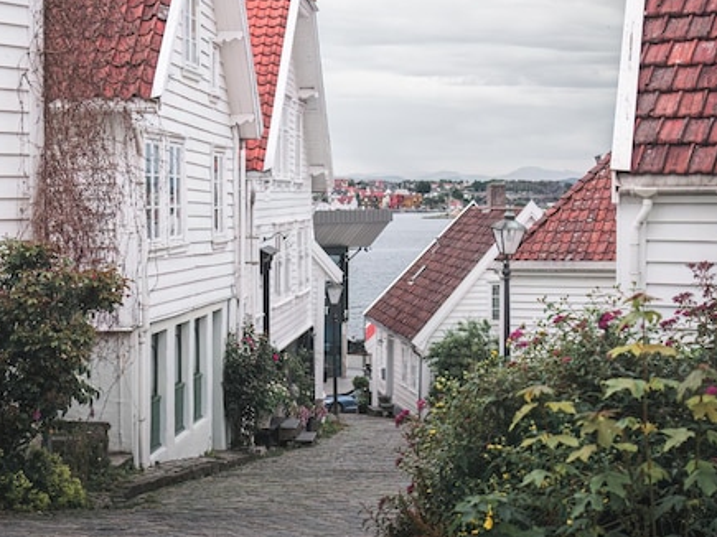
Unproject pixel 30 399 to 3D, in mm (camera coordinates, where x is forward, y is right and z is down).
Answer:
(12434, -3146, 1258)

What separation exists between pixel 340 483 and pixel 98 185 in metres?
4.86

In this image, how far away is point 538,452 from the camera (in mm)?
7556

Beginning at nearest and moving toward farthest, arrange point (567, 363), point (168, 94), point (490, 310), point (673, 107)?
point (567, 363), point (673, 107), point (168, 94), point (490, 310)

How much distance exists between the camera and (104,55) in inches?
617

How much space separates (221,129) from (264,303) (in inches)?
216

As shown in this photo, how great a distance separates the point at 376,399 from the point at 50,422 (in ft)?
113

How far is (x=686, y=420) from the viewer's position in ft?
23.1

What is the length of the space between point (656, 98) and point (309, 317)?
2410 cm

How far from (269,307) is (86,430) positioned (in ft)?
38.4

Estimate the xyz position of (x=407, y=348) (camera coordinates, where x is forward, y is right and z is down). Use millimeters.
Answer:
(41297, 1555, 2519)

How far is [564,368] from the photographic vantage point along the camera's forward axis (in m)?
7.85

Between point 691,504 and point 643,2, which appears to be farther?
point 643,2

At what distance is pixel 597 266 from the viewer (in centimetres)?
2771

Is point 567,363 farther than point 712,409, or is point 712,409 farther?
point 567,363

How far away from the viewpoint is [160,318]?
17.9m

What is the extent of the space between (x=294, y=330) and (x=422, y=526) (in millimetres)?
25050

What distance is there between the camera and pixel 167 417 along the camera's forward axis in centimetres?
1902

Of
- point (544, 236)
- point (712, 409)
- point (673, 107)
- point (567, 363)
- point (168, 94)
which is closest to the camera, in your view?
point (712, 409)

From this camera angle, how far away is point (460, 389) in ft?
28.4

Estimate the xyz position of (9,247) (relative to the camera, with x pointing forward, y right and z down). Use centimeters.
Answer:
(1292, -349, -20)

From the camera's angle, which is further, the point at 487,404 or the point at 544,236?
the point at 544,236

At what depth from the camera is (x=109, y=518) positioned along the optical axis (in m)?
12.1
